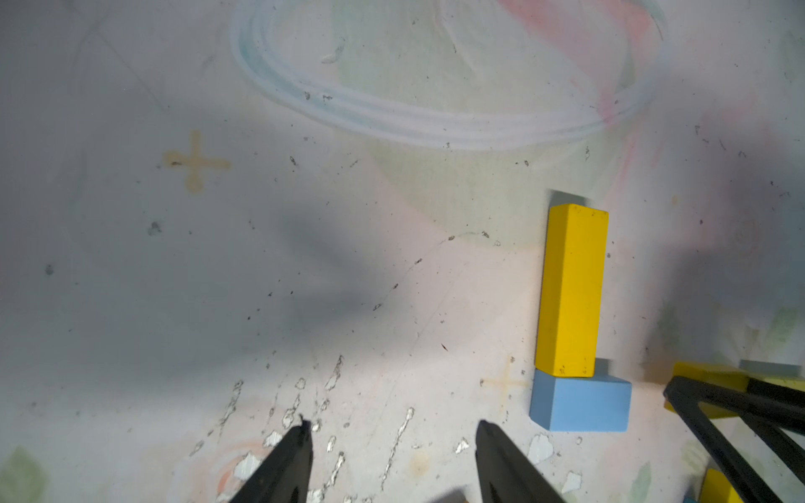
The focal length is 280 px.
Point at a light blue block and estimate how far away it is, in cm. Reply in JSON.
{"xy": [574, 404], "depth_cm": 15.7}
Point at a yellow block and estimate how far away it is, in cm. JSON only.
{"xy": [577, 224], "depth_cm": 15.7}
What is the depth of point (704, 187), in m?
0.207
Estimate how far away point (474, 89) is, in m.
0.152
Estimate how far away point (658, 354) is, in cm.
19.7
